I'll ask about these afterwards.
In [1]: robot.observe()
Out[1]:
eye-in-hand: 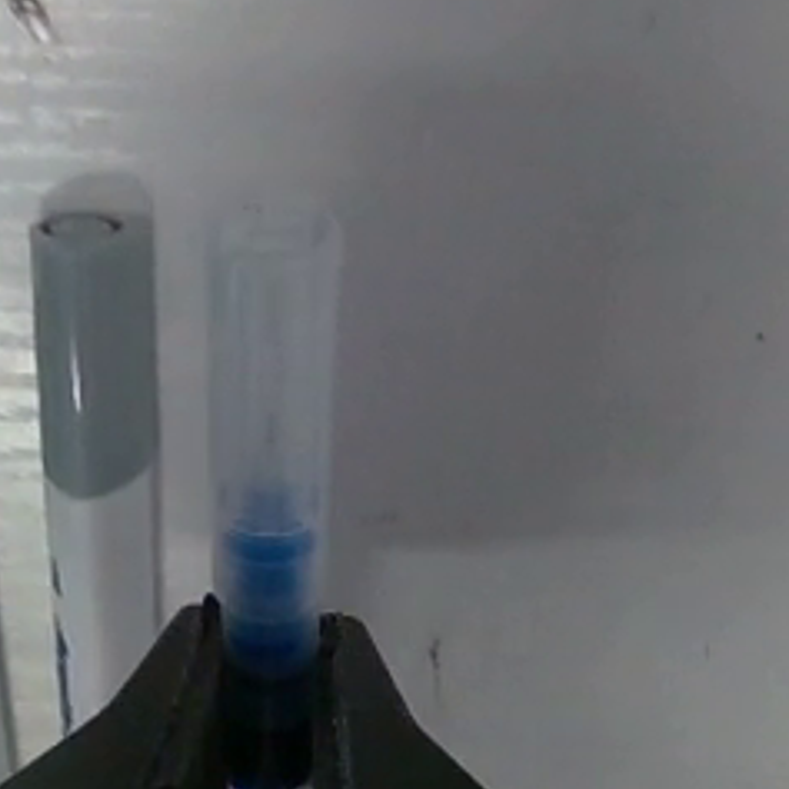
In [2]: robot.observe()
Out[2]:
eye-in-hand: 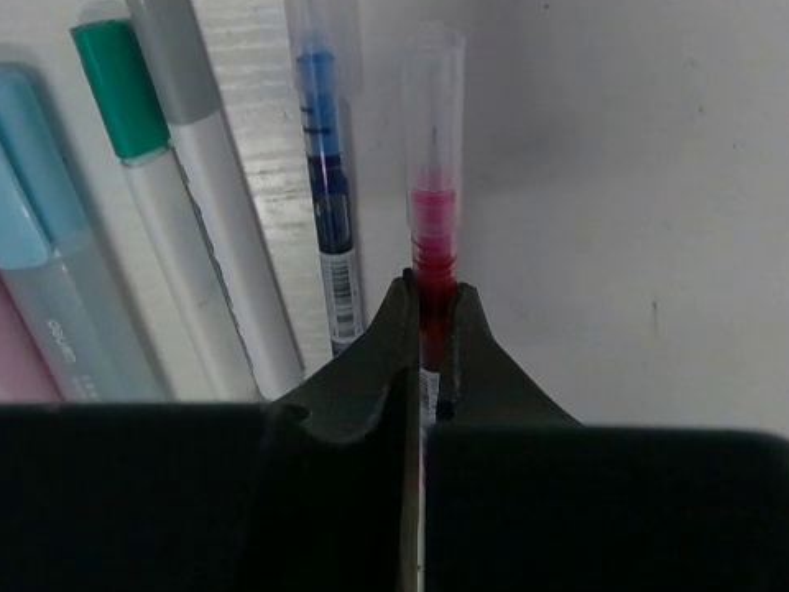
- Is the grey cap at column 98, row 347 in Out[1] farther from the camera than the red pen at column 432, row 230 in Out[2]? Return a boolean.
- True
